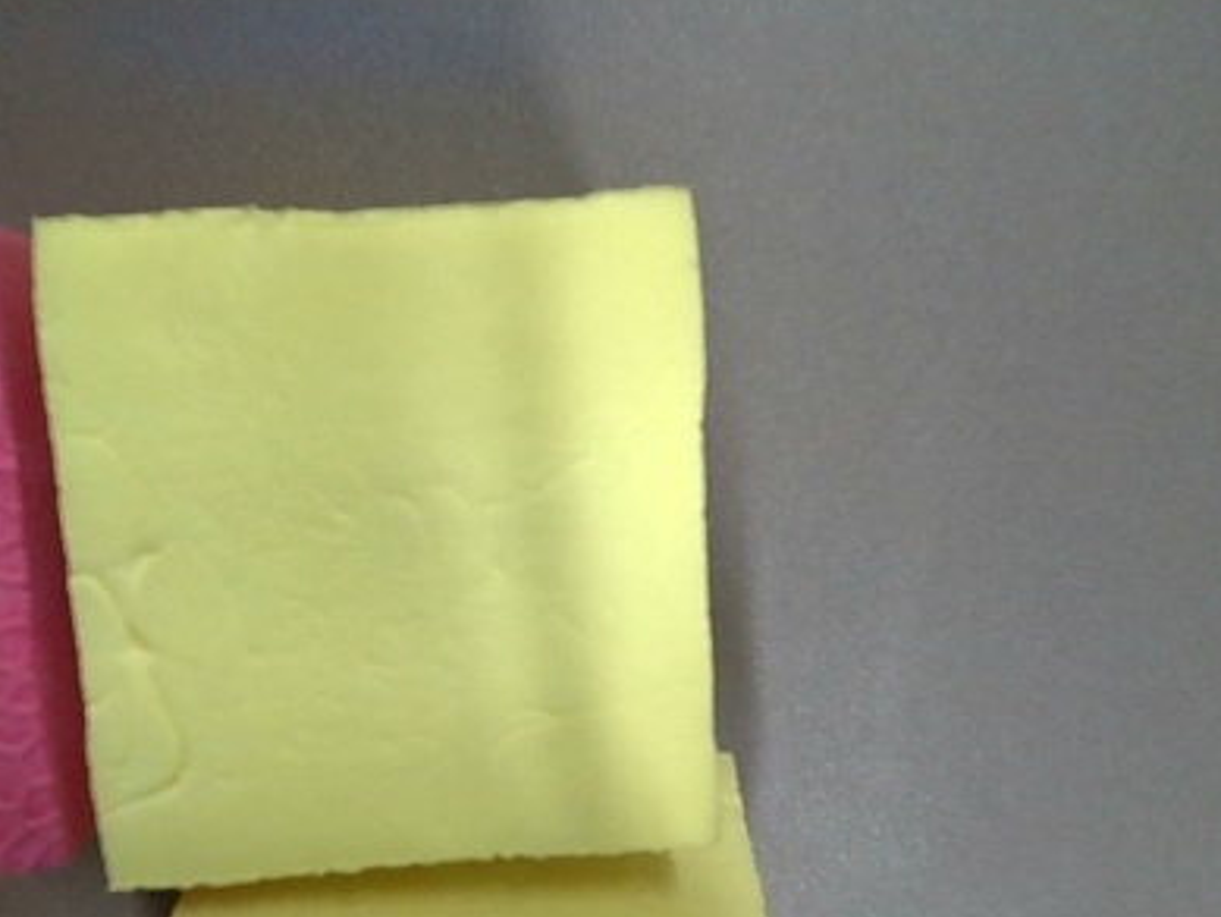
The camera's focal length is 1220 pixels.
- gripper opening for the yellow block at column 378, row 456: 5.9 cm
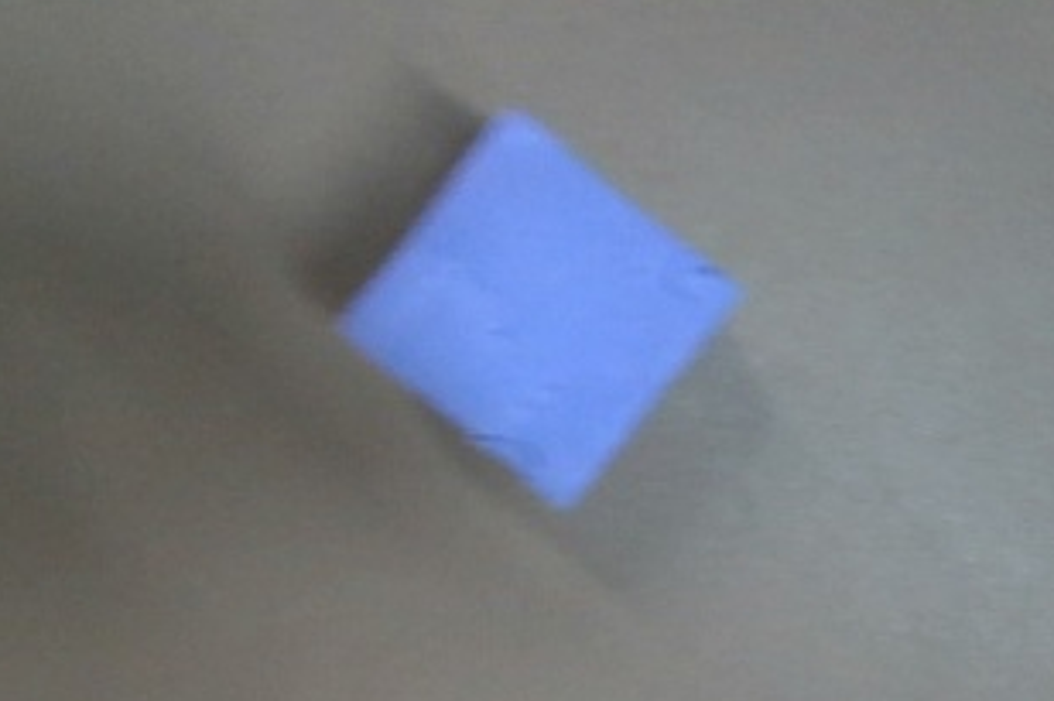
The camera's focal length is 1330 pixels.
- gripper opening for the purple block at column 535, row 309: 6.2 cm
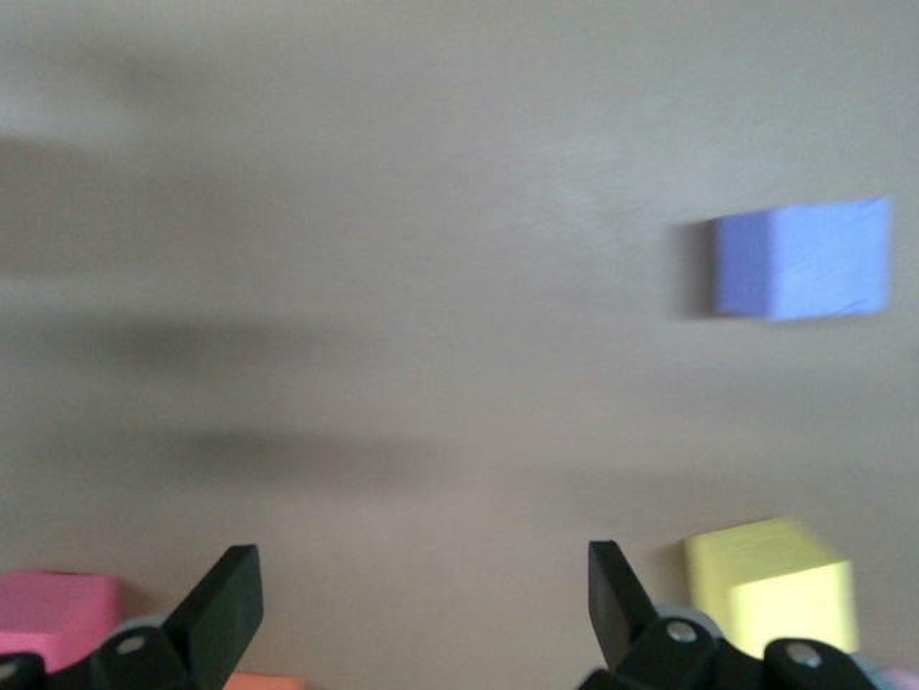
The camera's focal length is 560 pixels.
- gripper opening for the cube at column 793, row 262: 5.9 cm
